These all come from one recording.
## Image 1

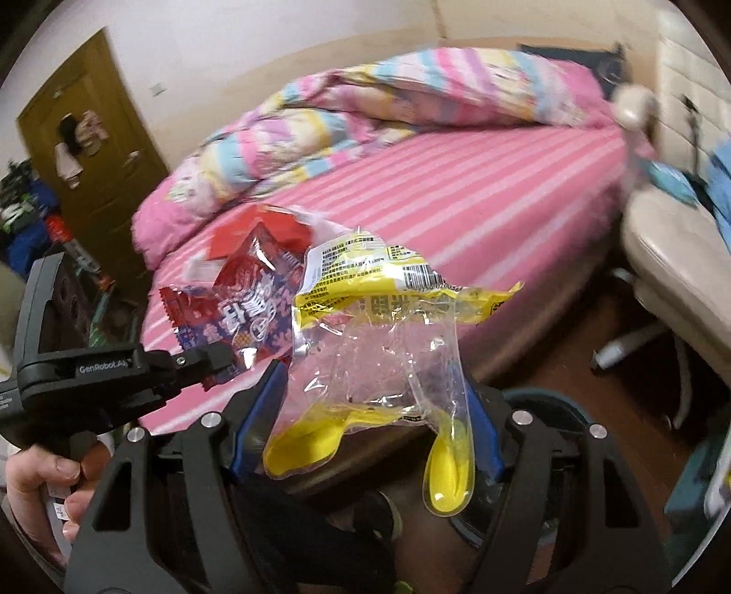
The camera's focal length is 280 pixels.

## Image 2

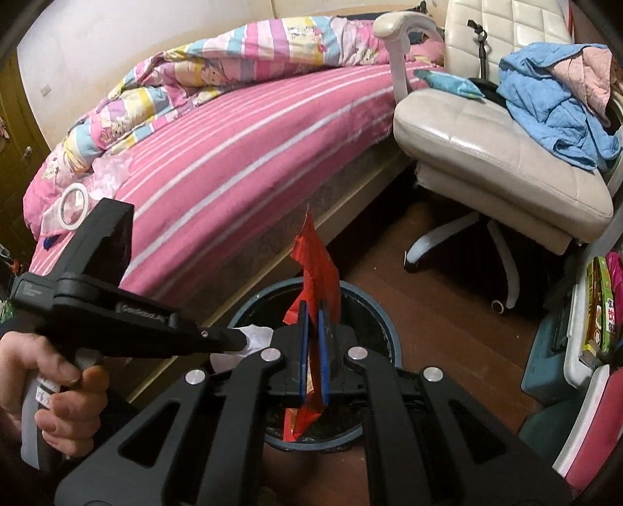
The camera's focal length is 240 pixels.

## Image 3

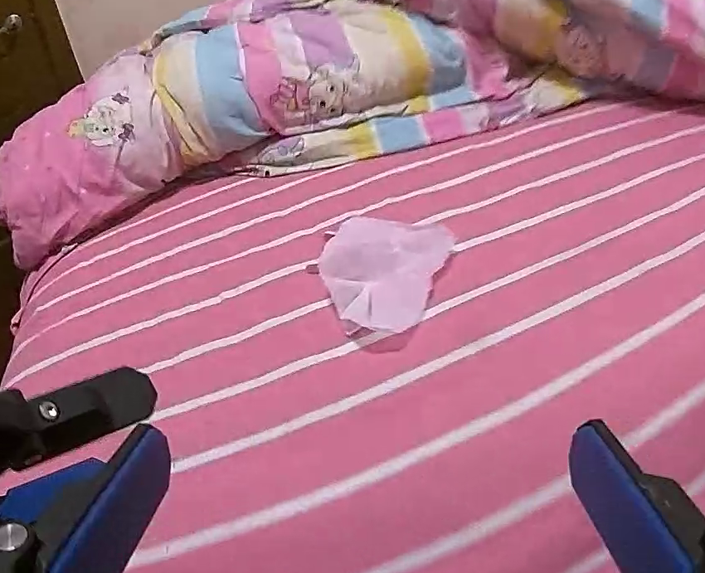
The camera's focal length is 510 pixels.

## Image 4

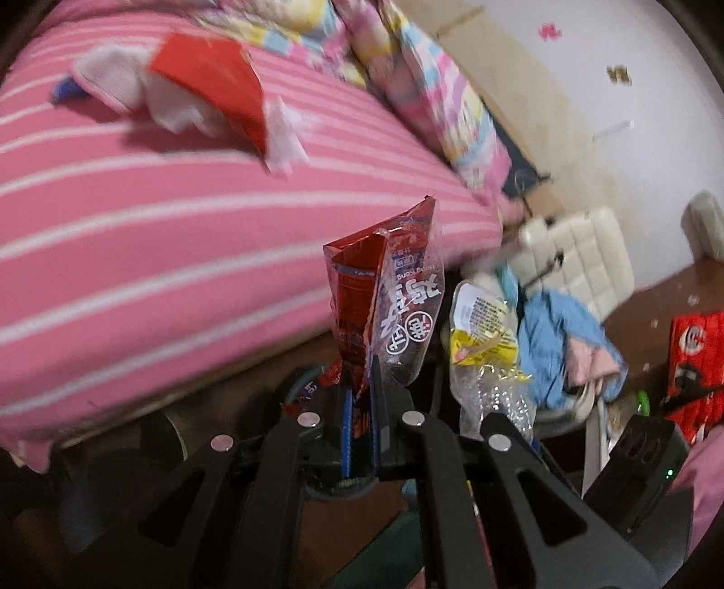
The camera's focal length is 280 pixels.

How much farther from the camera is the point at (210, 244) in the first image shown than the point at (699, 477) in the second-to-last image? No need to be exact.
0.10 m

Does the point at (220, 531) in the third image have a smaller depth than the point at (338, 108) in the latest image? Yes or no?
Yes

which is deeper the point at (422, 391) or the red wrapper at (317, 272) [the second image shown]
The red wrapper at (317, 272)

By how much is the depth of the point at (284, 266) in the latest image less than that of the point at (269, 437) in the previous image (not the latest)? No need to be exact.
0.07 m

